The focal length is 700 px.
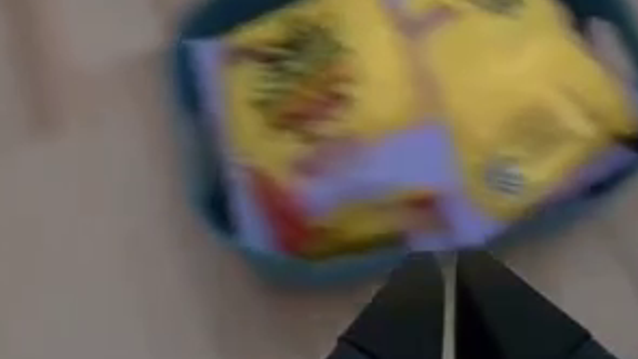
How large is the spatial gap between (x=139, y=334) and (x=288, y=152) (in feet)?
0.29

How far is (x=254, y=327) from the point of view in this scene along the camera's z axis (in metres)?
0.25

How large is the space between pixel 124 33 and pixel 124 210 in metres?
0.09

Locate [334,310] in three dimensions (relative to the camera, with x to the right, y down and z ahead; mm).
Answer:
(6, 46, 248)

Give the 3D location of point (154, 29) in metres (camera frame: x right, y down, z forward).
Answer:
(-0.072, -0.067, 0.315)

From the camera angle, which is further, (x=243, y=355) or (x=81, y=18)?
(x=81, y=18)

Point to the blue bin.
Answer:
(329,269)

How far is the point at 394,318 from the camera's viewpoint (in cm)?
8.0

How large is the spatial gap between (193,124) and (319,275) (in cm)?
6.4

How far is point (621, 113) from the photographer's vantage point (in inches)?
8.78

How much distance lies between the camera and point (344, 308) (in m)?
0.25

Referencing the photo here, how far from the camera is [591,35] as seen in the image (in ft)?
0.78

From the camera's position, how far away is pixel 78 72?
12.05 inches

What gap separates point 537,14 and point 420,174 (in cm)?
7.8

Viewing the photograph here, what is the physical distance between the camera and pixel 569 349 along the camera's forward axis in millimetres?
71

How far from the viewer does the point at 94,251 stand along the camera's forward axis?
265mm

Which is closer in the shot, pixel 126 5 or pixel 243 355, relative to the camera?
pixel 243 355

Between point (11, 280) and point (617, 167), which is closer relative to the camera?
point (617, 167)
